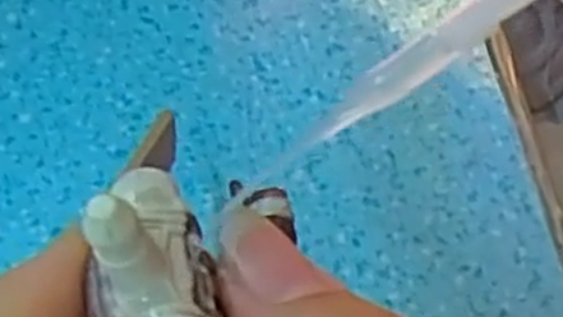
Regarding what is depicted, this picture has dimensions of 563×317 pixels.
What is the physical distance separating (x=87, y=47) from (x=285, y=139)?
5.7 centimetres

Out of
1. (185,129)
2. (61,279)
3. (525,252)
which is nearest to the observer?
(61,279)

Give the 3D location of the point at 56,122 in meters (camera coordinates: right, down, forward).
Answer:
(-0.053, -0.009, 0.240)

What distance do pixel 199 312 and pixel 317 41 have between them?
12.8 cm

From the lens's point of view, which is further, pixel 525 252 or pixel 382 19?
pixel 382 19

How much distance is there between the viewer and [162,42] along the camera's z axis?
0.816 ft

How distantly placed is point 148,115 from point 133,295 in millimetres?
116

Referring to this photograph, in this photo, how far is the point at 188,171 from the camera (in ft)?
0.76

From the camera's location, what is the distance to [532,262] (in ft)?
0.70

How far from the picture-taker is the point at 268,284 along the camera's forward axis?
140 mm

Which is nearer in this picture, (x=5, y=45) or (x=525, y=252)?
(x=525, y=252)

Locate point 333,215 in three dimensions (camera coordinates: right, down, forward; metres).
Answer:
(0.011, 0.012, 0.223)

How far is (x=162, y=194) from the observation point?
13.7 centimetres

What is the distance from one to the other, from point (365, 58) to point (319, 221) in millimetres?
45

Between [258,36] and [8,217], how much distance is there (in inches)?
2.87

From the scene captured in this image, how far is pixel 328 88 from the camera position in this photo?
239 millimetres

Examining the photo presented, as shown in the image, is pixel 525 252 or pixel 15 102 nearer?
pixel 525 252

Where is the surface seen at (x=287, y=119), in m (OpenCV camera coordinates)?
(0.001, -0.009, 0.236)

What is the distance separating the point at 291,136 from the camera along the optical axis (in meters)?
0.23

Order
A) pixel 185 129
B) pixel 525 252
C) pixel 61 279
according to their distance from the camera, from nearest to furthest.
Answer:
pixel 61 279, pixel 525 252, pixel 185 129

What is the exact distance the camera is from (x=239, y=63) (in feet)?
0.80

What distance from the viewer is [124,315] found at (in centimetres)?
12.7

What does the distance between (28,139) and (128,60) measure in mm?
31
